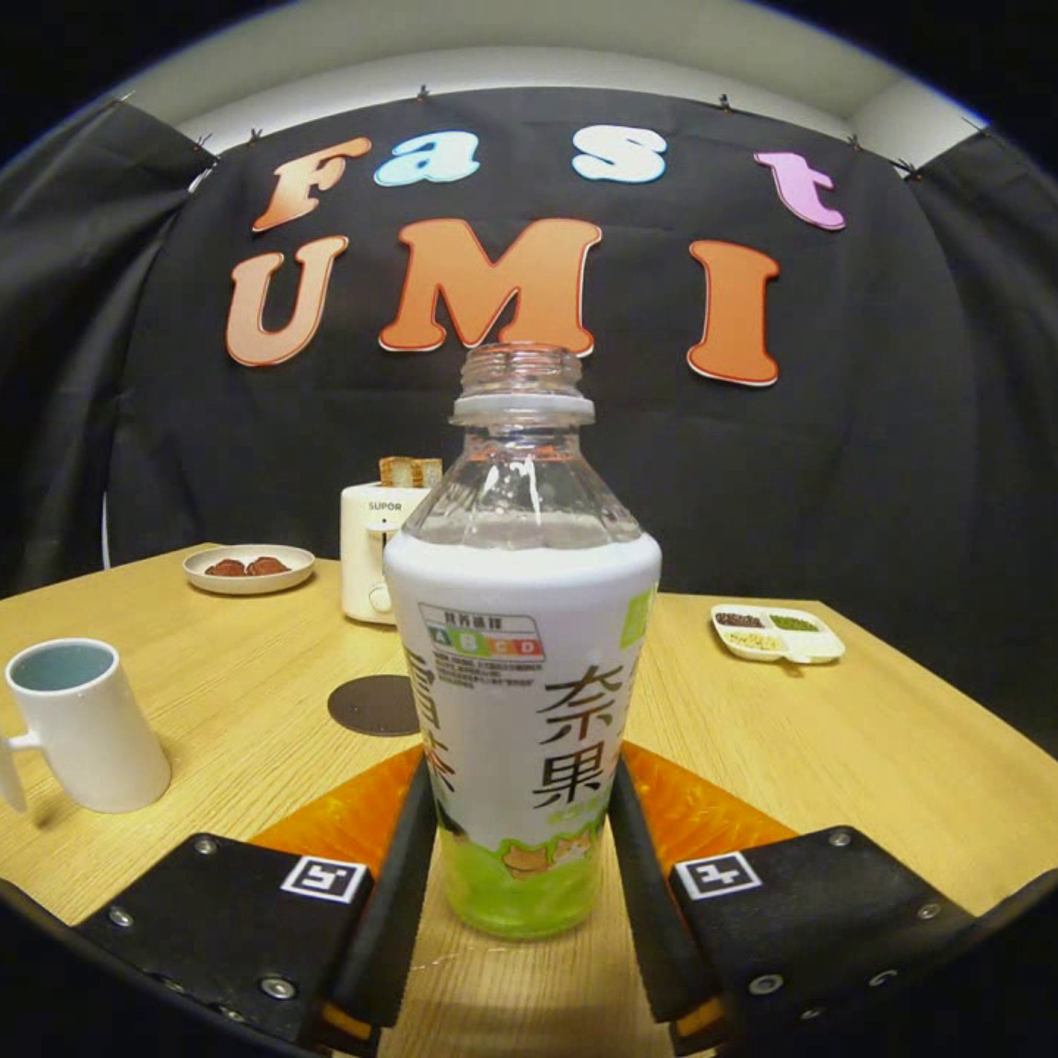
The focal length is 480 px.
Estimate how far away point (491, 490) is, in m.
0.090
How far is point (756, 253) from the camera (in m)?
0.581
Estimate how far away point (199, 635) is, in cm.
40.0
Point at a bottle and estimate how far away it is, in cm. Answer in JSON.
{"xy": [519, 689], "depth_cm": 8.6}
